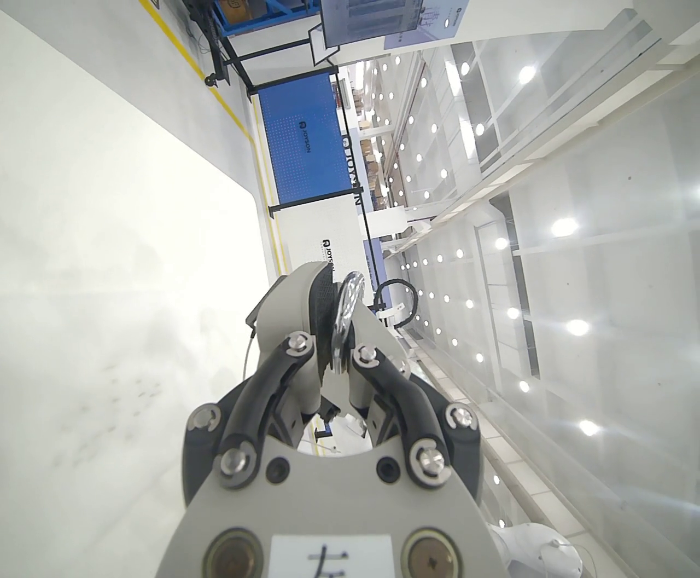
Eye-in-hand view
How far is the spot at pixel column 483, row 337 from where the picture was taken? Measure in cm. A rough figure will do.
558 cm

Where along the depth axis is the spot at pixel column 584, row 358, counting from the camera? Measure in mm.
3671 mm

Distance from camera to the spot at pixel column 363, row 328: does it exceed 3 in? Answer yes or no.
yes

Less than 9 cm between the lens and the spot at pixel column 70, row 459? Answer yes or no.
no

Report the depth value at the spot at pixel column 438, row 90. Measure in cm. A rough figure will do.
483 cm

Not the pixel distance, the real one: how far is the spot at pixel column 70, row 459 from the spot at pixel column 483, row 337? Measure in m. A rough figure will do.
6.39 m

